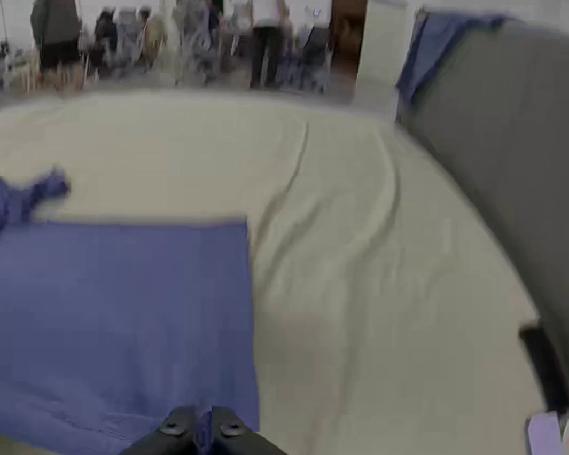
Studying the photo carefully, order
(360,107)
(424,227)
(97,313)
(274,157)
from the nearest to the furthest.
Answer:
1. (97,313)
2. (424,227)
3. (274,157)
4. (360,107)

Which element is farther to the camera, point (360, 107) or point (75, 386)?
point (360, 107)

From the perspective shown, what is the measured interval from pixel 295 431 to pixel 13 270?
403mm

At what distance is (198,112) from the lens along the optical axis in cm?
93.0

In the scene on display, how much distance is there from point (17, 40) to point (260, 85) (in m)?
7.115

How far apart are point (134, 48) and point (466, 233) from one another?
15.868 feet

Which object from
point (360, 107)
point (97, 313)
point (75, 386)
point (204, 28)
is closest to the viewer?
point (75, 386)

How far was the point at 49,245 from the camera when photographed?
0.341m

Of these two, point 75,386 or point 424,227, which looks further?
point 424,227

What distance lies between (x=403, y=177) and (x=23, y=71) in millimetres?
5806

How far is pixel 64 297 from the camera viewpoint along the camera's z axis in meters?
0.277

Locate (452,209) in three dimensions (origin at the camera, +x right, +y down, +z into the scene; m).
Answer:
(0.398, -0.054, 0.662)

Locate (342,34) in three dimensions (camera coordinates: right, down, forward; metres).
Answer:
(1.533, -4.290, 6.061)

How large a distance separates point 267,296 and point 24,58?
19.580 ft

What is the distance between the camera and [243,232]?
44.6 centimetres

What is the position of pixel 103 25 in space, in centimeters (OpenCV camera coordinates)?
(-242.4, -326.7, 346.6)

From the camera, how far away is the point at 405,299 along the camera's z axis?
40.1cm

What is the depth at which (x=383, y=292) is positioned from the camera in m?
0.404

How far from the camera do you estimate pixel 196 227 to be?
0.430 metres

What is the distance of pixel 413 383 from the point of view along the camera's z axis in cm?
29.9

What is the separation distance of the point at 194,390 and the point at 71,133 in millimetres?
868

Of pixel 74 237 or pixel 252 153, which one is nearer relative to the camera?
pixel 74 237

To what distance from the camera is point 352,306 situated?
0.374m
